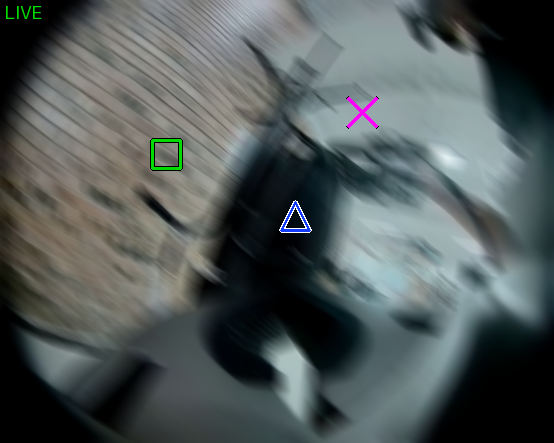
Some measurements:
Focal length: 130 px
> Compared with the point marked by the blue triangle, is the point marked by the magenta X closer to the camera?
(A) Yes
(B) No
(B)
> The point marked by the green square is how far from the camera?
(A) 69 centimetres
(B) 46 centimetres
(B)
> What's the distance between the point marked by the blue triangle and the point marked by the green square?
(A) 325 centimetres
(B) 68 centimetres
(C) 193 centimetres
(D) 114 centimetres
(B)
